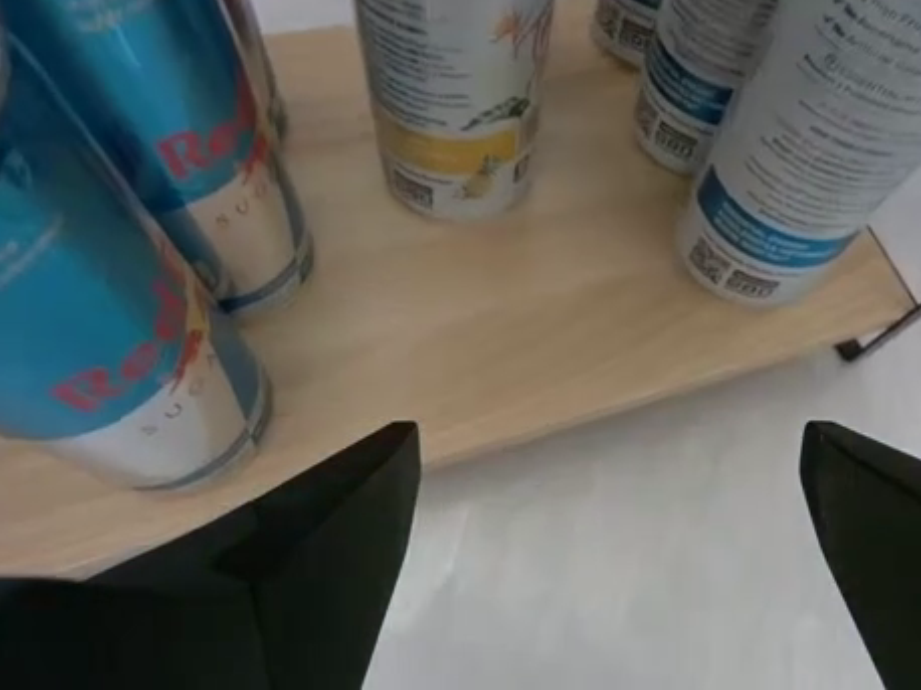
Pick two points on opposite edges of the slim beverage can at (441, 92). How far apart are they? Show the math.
True size ~ 5.2 cm
Edges: (371, 92), (539, 92)
Size in the image = 539 - 371 = 168 px
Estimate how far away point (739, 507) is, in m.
0.258
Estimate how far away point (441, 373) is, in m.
0.216
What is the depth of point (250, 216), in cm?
17.8
